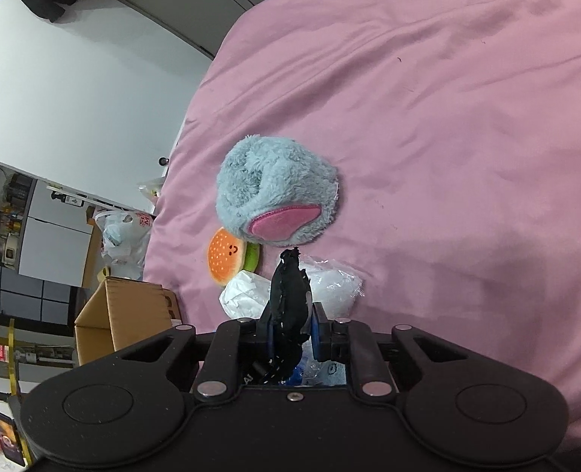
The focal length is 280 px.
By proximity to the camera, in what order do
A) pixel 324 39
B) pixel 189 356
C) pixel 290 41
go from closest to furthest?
pixel 189 356 → pixel 324 39 → pixel 290 41

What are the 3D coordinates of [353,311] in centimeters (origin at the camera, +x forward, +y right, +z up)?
(16.8, 3.9, -4.7)

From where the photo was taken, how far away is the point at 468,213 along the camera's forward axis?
0.439 ft

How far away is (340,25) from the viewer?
8.82 inches

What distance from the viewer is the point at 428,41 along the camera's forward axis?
16.2cm

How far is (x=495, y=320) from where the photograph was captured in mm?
112

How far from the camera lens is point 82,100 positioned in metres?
0.80

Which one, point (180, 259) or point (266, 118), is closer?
point (266, 118)

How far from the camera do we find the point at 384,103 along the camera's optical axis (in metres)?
0.18

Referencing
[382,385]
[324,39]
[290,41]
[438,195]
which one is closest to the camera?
[382,385]

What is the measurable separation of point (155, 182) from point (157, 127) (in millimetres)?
280

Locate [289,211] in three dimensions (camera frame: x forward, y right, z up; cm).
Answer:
(17.4, -0.1, 1.5)

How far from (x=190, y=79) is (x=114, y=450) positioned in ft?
4.78

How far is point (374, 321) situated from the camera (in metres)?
0.16

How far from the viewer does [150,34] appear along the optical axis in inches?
36.48

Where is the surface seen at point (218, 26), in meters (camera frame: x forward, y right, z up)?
(0.953, -0.318, 0.917)

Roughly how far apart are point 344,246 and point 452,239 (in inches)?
2.75

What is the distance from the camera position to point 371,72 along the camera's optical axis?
19.3 centimetres

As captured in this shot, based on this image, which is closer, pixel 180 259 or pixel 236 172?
pixel 236 172

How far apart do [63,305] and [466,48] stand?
10.040ft

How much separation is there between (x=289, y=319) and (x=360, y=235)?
0.09 metres

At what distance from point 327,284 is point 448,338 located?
0.254ft

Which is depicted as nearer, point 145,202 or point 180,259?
point 180,259
